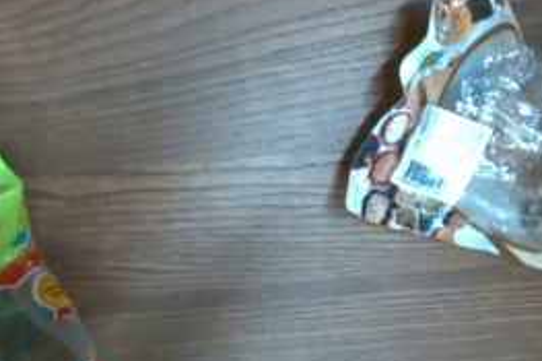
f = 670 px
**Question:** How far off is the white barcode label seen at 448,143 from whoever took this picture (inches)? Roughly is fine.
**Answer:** About 14 inches.

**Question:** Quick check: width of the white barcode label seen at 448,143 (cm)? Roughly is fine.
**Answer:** About 4 centimetres.

